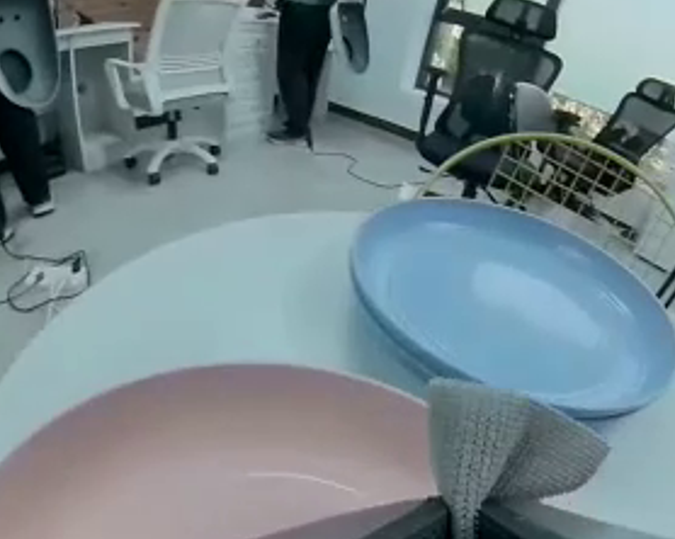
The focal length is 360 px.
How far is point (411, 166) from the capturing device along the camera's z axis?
8.179 ft

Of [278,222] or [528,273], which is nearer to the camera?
[528,273]

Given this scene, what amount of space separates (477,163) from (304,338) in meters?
1.315

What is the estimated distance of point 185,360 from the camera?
22.1 centimetres

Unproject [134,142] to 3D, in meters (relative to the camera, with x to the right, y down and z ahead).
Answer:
(-1.163, -0.721, 2.079)

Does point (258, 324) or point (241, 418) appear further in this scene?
point (258, 324)

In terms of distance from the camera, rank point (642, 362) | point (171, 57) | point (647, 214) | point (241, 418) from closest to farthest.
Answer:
point (241, 418)
point (642, 362)
point (171, 57)
point (647, 214)

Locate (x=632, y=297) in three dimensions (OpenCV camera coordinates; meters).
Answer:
(0.242, 0.017, 0.240)

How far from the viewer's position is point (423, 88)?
2931 mm

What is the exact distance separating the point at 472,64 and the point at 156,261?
68.74 inches

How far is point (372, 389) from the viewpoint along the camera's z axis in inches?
6.30

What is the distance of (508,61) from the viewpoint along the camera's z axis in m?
1.497

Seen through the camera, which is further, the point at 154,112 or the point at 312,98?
the point at 312,98

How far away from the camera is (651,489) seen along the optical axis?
13.4 centimetres

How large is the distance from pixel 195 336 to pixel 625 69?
2997mm

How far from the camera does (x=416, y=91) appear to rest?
9.479 feet

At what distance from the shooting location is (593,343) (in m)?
0.226

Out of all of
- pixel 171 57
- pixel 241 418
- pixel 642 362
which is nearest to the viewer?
pixel 241 418

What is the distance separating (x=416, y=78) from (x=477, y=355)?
3139 mm

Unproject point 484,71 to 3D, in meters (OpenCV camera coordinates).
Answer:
(0.624, -0.949, 1.540)

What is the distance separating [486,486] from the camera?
0.070 meters

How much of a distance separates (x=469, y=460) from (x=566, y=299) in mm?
249

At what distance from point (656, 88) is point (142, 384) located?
2680 millimetres
